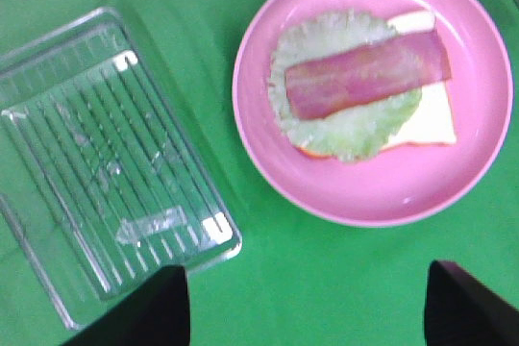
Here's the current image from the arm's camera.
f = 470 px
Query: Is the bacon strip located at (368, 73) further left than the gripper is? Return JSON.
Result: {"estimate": false}
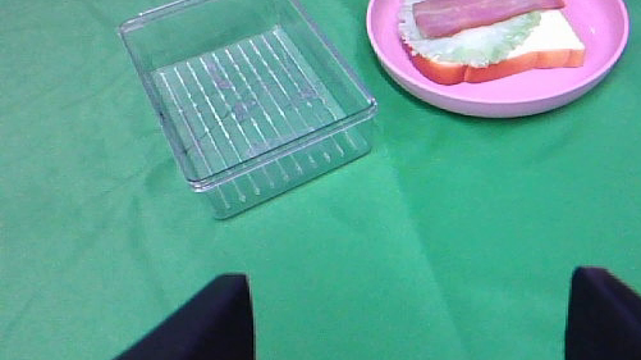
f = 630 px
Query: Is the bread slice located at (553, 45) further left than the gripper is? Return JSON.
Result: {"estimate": false}
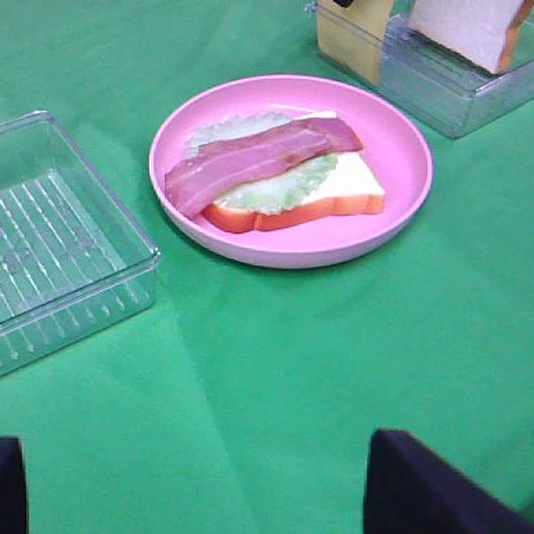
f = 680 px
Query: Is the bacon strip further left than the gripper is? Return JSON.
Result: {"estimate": false}
